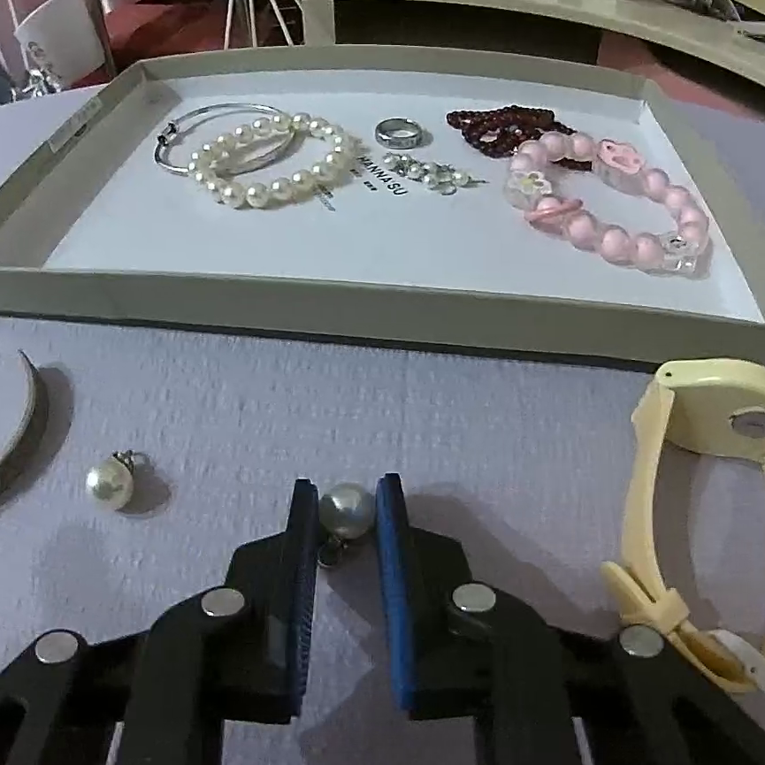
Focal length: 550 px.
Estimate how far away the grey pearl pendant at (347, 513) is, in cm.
12.5
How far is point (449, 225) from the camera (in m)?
0.195
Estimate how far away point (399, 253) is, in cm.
18.6
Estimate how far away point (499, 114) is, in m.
0.238
